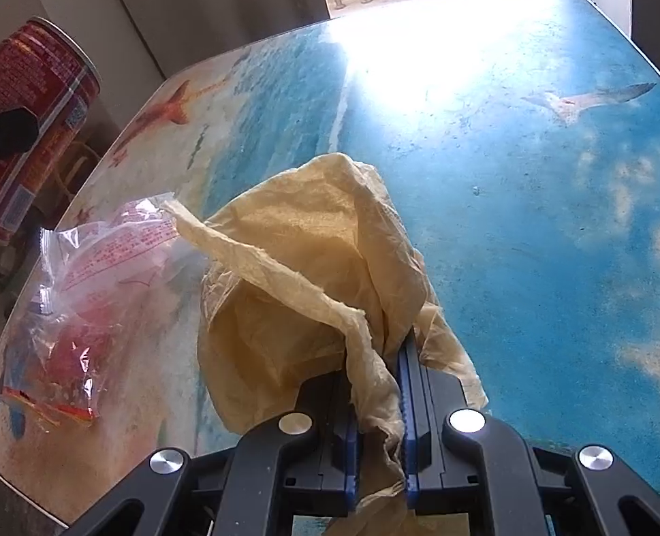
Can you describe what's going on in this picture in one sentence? A black gripper is holding a crumpled tan bag or cloth over a painted blue and sandy table, with a clear plastic wrapper and a red can off to the left.
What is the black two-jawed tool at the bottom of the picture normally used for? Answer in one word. Gripping
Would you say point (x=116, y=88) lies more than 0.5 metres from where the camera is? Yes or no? yes
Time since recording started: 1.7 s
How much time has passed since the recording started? 1.7 seconds
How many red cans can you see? One can
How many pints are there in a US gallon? There are 8 pints in a US gallon.
